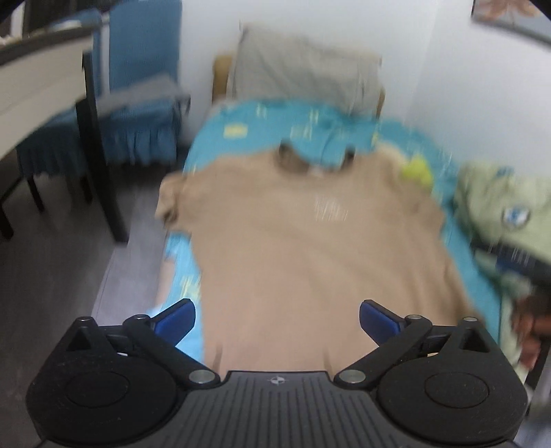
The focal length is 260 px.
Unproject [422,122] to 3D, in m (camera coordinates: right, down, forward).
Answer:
(0.803, -0.649, 1.152)

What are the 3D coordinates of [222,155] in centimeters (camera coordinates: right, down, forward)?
(-12.8, -19.2, 55.6)

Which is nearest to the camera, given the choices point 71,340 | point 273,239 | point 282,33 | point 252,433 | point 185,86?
point 252,433

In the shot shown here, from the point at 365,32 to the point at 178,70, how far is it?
0.954 m

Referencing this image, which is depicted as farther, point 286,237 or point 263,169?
point 263,169

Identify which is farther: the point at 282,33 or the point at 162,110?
the point at 282,33

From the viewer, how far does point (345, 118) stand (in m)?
0.930

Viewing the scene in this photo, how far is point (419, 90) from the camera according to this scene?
43.83 inches

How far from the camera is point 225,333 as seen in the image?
299 mm

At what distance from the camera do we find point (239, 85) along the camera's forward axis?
91.1 cm

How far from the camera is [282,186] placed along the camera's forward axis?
50.8 cm

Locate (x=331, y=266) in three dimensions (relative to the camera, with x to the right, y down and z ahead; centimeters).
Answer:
(8.2, 4.3, 39.0)

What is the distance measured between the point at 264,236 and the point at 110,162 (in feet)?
2.775

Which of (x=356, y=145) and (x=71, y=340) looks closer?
(x=71, y=340)

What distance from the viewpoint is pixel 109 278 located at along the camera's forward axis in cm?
74.8

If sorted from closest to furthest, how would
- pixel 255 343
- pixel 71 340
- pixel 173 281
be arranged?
pixel 71 340
pixel 255 343
pixel 173 281

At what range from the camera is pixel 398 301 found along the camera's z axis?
13.87 inches

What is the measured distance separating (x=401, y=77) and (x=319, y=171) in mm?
1090

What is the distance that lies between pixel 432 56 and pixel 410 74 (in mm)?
188

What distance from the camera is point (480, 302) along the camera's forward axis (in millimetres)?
408

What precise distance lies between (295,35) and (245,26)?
25.5cm

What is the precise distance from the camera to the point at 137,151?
857mm

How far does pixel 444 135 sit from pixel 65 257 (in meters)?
1.813
